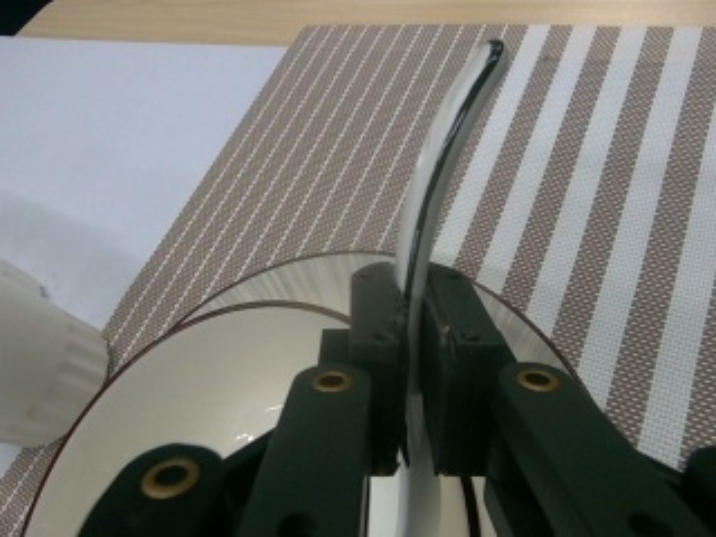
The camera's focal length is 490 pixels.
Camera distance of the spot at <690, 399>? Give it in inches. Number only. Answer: 6.1
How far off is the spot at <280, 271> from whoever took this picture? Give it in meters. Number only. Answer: 0.193
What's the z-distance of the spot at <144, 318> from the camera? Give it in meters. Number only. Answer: 0.248
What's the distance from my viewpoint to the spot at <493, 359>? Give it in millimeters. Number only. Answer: 78
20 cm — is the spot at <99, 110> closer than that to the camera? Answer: Nope
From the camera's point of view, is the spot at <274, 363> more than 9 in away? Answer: Nope
